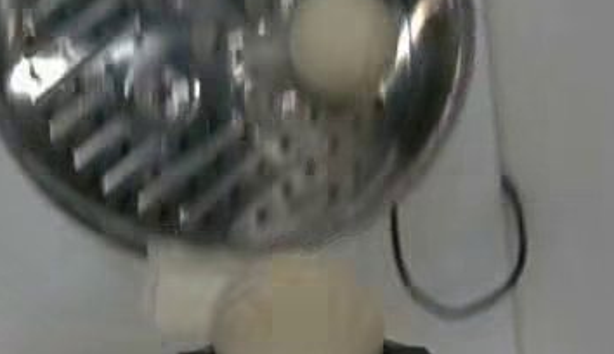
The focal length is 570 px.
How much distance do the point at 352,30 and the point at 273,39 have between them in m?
0.055

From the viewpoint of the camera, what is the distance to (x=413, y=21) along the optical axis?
39.6cm

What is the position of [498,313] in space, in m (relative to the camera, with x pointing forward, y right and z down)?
(0.568, 0.190, 0.136)

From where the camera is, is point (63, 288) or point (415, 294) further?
point (415, 294)

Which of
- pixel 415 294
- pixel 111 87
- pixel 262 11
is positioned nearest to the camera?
pixel 111 87

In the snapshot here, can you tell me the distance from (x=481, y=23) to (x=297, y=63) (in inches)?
12.64

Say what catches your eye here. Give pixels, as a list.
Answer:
- black power cord (521, 240)

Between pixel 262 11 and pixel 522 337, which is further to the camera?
pixel 522 337

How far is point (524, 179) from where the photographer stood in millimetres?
600

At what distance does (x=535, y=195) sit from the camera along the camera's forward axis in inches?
23.46

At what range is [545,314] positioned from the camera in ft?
1.870

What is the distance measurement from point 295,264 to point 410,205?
35.5cm

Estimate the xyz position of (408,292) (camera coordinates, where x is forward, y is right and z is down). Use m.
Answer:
(0.546, 0.097, 0.111)

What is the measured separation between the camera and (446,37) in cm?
37.3

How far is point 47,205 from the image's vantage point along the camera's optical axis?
47.3 cm

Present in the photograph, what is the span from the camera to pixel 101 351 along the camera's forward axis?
458 millimetres

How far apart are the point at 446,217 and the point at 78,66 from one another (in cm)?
37.0

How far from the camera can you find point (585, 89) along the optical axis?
2.112ft
